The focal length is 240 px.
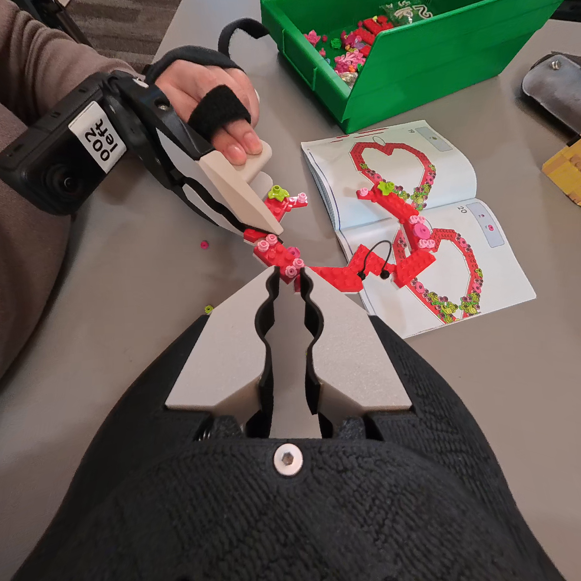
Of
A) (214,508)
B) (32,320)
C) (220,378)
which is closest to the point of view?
(214,508)

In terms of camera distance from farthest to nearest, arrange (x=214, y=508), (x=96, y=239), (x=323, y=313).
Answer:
(x=96, y=239) > (x=323, y=313) > (x=214, y=508)

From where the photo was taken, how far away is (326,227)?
0.263 metres

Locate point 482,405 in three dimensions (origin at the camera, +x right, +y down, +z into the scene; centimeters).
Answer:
(16.6, 9.9, 21.1)

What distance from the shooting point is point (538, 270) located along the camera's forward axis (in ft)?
0.831

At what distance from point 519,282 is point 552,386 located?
0.098m

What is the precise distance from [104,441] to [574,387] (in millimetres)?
341

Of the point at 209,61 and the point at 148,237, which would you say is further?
the point at 148,237

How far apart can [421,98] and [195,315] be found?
1.238 feet

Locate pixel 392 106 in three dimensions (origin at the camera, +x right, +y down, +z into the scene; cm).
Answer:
(12.4, -22.3, 29.5)

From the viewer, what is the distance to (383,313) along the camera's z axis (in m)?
0.231

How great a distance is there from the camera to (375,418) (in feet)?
0.202

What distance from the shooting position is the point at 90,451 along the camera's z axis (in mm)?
55

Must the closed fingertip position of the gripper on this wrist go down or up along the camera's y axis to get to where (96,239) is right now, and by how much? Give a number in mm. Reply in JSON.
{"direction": "up", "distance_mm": 38}

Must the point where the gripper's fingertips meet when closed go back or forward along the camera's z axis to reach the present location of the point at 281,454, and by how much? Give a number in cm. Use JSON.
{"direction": "back", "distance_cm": 10.1}

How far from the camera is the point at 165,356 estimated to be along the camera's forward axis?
0.079 metres

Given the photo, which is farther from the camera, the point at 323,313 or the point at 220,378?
the point at 323,313

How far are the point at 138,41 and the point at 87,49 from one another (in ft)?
6.780

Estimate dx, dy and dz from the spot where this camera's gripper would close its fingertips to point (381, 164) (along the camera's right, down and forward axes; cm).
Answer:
(10.1, -12.7, 11.7)

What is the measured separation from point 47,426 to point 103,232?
0.178 meters

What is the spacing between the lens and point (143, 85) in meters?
0.155

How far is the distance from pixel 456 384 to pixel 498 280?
4.58 inches

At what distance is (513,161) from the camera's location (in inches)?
11.78

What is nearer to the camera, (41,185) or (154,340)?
(41,185)

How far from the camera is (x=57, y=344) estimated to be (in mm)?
215

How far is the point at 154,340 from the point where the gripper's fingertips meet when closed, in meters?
0.151

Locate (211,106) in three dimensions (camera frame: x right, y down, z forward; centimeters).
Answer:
(-5.0, -11.6, 15.3)
